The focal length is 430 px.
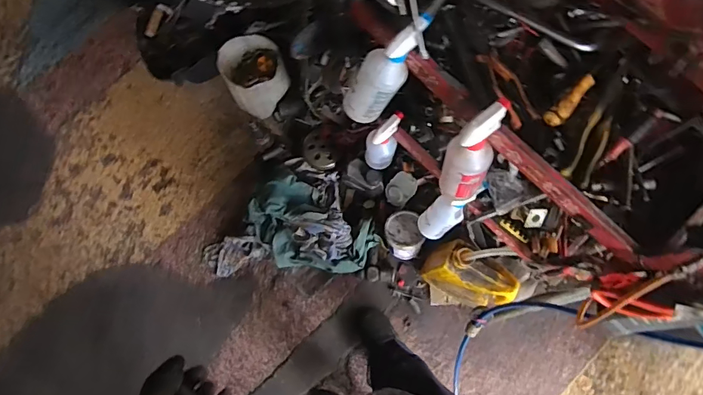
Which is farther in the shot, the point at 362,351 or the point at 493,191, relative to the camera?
the point at 362,351

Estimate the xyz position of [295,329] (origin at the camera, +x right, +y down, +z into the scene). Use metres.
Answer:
(-0.174, 0.409, 1.331)

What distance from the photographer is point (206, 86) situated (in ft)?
4.950

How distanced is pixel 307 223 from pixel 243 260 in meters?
0.273

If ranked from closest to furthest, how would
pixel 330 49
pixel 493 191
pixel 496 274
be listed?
pixel 330 49 < pixel 493 191 < pixel 496 274

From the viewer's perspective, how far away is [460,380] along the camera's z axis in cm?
132.5

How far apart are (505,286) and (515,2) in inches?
25.56

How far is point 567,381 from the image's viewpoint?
1.325m

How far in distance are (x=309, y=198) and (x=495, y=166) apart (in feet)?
1.890

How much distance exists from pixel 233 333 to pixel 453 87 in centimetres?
103.1

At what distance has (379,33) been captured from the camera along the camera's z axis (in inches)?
28.40

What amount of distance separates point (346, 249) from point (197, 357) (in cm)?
54.7

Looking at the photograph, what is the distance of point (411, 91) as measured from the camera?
96.0cm

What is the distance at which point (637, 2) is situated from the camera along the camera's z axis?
0.346m

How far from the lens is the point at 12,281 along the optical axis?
139.7cm

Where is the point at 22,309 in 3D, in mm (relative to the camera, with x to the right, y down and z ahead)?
(-1060, 363, 1388)

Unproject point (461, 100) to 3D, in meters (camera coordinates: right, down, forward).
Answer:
(0.177, -0.156, 0.692)

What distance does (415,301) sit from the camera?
1352 millimetres

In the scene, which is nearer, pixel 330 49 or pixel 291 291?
pixel 330 49

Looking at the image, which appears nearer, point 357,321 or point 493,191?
point 493,191

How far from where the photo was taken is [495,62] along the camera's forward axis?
68.7 cm

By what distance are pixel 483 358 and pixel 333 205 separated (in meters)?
0.664

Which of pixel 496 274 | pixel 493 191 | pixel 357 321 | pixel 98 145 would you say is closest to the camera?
pixel 493 191
